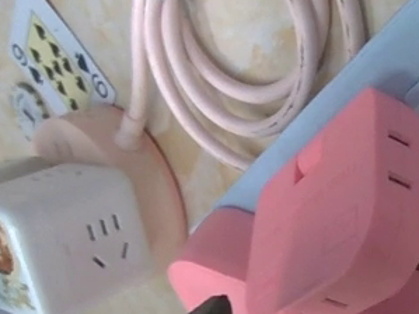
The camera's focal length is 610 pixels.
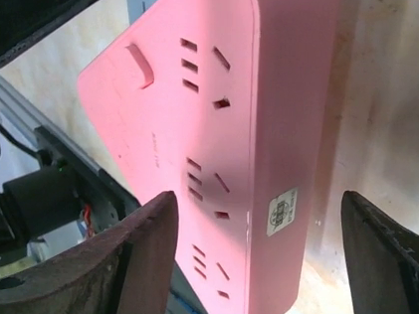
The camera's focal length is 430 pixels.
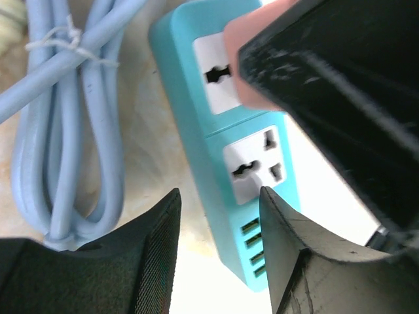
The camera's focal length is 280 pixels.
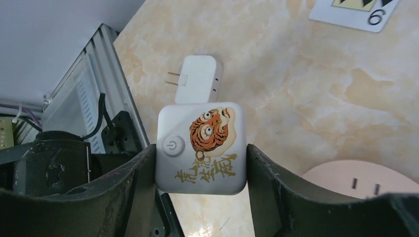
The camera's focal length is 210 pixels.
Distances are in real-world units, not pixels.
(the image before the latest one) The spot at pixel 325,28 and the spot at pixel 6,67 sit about 4.6in from each other.
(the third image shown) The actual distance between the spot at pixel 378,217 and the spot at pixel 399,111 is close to 1.0in.
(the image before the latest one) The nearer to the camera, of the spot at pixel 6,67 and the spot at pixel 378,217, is the spot at pixel 378,217.
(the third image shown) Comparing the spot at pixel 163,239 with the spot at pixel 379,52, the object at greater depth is the spot at pixel 163,239.
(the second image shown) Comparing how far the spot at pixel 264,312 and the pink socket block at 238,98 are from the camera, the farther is the spot at pixel 264,312.
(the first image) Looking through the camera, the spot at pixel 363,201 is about 5.3in away.
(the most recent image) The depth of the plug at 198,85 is 10.1in.
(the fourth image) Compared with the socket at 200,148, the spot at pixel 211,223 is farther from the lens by 4.4in.
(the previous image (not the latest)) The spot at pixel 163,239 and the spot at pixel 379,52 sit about 3.3in from each other.
